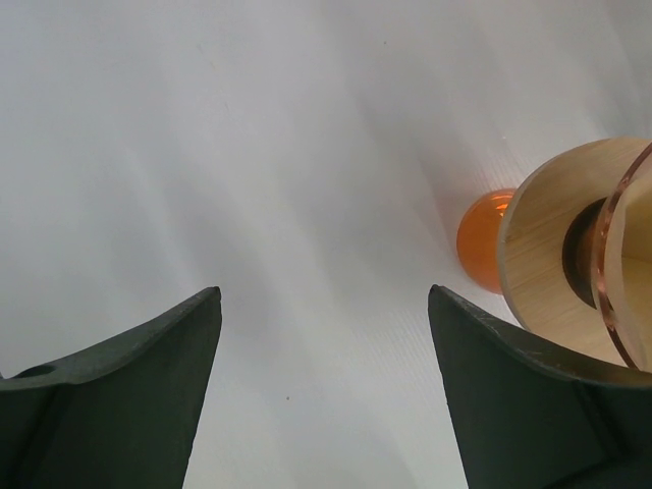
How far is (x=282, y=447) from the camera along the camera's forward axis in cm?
35.2

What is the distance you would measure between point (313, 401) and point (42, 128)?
13.46 inches

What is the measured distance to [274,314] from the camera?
0.348 metres

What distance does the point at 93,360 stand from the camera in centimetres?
8.2

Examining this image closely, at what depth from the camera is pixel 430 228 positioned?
342 millimetres

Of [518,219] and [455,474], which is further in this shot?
[455,474]

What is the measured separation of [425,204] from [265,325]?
6.86 inches

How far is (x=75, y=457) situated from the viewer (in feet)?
0.218

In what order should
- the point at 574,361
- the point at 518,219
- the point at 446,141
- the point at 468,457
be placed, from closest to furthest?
1. the point at 574,361
2. the point at 468,457
3. the point at 518,219
4. the point at 446,141

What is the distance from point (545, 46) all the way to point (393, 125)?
0.145 meters

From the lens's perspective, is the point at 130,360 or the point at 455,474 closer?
the point at 130,360

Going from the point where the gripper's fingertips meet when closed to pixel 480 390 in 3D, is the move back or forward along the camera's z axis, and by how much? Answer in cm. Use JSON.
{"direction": "back", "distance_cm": 4.9}

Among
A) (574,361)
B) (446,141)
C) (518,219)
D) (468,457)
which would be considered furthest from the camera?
(446,141)

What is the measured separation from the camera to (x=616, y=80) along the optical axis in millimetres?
334

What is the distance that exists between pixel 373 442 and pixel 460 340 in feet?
0.909

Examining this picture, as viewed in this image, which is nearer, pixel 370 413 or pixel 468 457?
pixel 468 457

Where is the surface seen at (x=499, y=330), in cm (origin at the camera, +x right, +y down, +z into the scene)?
(4.2, 2.1, 9.8)

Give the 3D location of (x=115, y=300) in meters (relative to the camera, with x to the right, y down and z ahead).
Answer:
(-0.191, 0.047, 0.353)

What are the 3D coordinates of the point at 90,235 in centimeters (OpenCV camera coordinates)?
(-21.3, -1.1, 35.2)

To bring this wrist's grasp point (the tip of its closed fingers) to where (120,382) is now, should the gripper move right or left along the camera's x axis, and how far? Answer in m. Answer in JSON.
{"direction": "left", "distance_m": 0.039}

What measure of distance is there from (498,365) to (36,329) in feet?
1.334

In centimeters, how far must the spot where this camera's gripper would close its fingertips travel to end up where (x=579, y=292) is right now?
13.9

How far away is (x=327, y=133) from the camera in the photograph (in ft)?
1.124

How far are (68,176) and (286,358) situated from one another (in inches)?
9.93

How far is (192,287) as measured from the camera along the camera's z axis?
0.350 m

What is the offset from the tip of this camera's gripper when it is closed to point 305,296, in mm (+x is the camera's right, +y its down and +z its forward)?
(-19, 25, 198)

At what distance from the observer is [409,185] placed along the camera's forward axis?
342 millimetres
